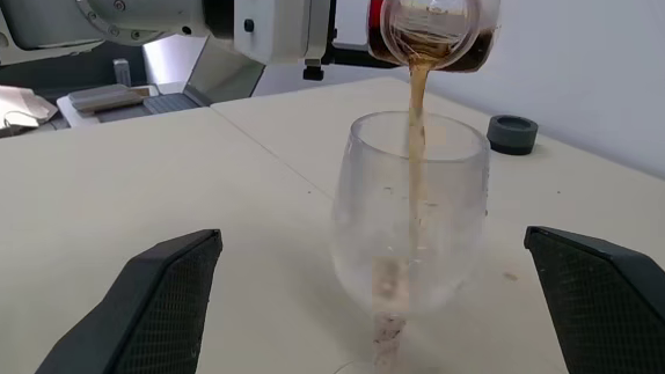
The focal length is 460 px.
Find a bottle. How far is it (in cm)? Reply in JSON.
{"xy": [433, 9], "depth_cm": 17.2}
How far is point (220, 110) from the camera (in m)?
0.70
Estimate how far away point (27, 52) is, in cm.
23.6
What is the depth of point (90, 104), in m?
1.06
